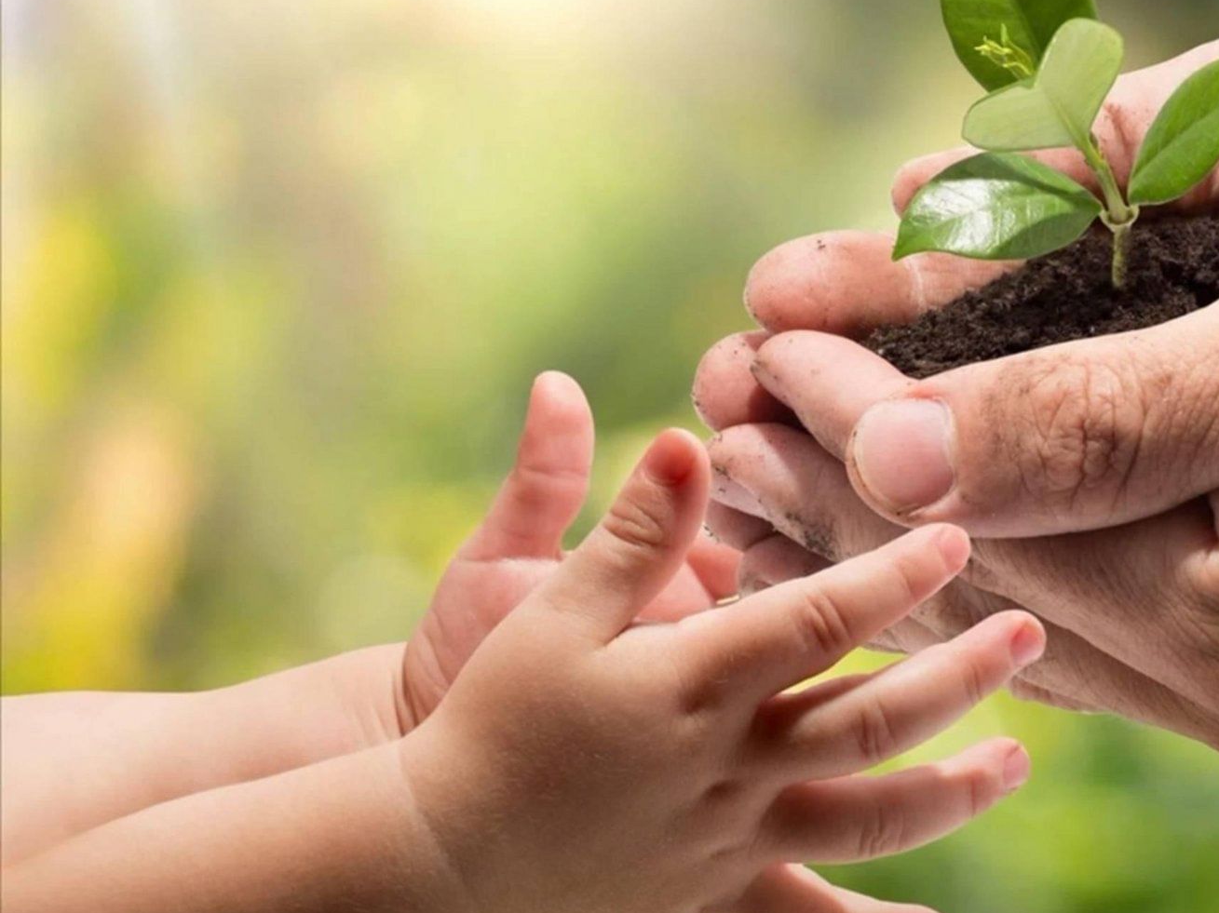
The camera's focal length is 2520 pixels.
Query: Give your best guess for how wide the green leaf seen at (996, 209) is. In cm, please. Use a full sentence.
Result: The green leaf seen at (996, 209) is approximately 1.7 cm in width.
